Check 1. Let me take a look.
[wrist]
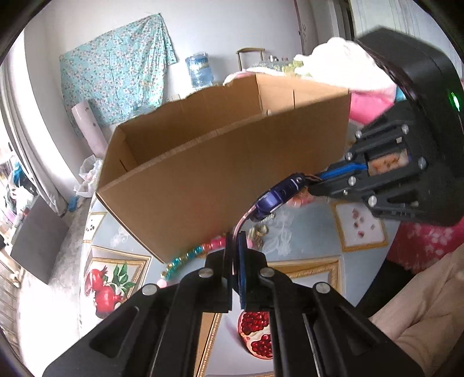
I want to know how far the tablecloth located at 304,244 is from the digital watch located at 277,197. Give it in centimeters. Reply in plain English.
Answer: About 8.3 cm apart.
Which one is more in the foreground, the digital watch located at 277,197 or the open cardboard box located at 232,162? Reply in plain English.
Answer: The digital watch is the nearer one.
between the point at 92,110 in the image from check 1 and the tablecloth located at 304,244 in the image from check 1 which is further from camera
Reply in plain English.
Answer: The point at 92,110 in the image from check 1 lies farther out.
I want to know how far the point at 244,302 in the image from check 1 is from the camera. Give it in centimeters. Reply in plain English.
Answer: 6.9 cm, roughly.
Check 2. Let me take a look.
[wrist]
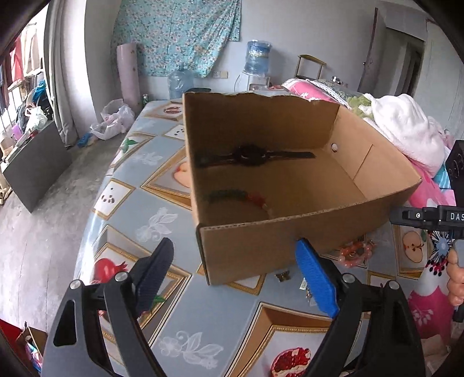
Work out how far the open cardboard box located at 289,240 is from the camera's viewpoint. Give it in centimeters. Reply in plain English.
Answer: The depth is 11.5 cm.
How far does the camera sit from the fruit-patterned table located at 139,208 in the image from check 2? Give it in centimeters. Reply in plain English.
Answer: Its depth is about 21.1 cm.
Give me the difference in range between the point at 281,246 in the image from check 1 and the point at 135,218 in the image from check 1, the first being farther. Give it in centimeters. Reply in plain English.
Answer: Estimated 4.2 cm.
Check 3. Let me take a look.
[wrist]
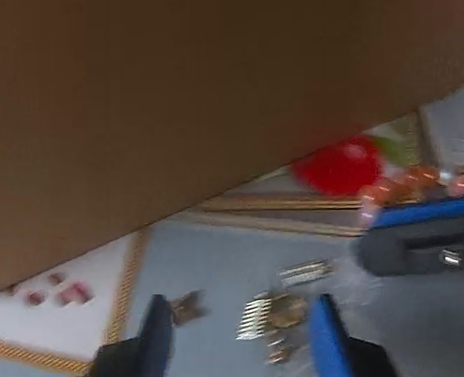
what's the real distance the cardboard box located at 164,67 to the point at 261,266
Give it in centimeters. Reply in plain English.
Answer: About 8.0 cm apart.
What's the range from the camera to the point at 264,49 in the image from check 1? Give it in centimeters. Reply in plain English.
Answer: The camera is 172.3 cm from the point at 264,49 in the image from check 1.
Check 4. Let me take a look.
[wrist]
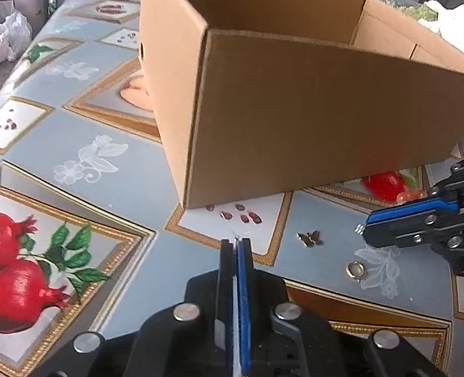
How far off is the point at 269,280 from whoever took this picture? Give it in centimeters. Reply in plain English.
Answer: Roughly 9.5 cm.
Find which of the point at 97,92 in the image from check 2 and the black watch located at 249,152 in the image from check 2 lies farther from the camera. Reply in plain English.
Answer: I'd go with the point at 97,92 in the image from check 2.
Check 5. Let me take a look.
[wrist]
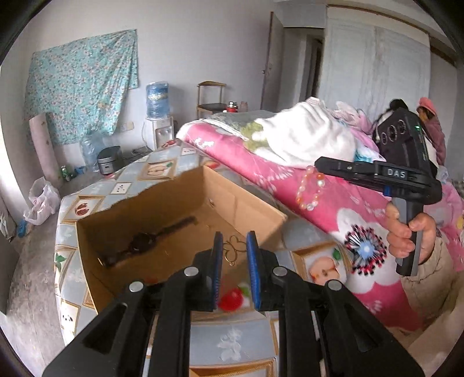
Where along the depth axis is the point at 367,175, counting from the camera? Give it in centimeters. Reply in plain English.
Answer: 23.0 cm, roughly.
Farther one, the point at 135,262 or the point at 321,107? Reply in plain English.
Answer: The point at 321,107 is more distant.
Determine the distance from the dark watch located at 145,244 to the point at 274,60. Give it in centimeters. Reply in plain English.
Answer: Straight line: 283.8 cm.
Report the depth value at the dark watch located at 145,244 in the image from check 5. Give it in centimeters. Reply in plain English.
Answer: Estimated at 31.3 cm.
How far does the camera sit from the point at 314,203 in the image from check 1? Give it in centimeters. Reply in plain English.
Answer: 19.4 cm from the camera.
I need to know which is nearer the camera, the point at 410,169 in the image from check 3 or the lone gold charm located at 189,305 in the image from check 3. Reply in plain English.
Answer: The lone gold charm located at 189,305 in the image from check 3.
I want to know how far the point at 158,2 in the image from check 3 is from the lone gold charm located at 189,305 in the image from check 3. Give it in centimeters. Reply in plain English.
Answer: Best guess: 9.8 cm.
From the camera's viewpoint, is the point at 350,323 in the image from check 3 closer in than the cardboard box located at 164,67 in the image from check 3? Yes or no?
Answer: no
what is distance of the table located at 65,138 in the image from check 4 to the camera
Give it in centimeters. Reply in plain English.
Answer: About 21.1 cm.
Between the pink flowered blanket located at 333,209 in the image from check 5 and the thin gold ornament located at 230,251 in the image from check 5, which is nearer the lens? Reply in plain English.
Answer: The thin gold ornament is nearer the lens.
